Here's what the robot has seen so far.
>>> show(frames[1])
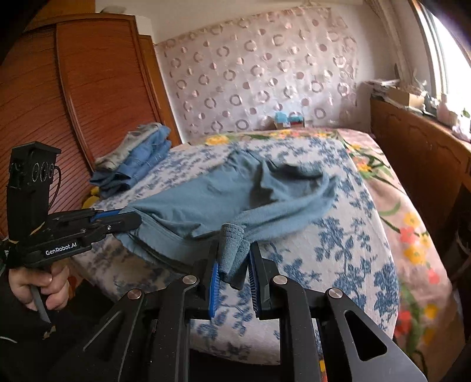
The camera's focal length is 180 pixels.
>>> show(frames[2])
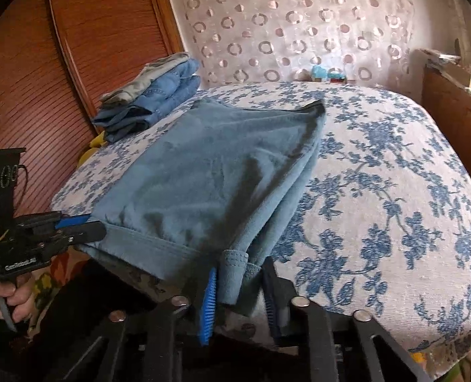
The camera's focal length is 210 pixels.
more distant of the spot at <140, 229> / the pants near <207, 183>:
pants near <207, 183>
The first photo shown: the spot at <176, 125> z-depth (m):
2.4
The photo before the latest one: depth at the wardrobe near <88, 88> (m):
0.7
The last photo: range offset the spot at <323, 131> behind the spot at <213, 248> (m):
0.1
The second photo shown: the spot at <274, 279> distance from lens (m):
0.1
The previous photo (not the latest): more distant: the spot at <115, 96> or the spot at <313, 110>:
spot at <313, 110>
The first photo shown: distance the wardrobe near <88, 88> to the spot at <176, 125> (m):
1.8
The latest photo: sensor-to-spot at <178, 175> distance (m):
0.2
